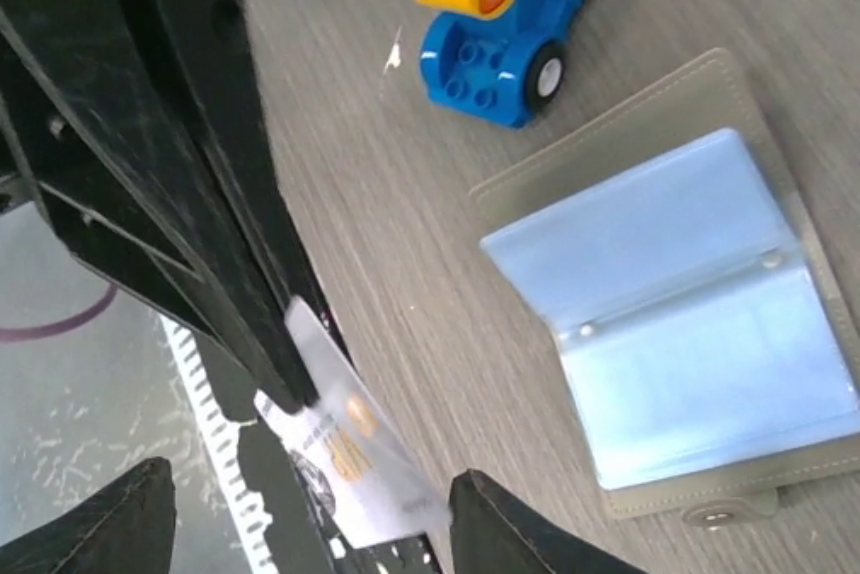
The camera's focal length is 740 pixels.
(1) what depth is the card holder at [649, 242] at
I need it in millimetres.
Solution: 271
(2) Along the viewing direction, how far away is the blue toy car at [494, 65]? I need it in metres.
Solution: 0.319
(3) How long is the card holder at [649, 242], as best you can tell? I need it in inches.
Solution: 6.6
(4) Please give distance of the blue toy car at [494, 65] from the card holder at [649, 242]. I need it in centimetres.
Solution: 11.0
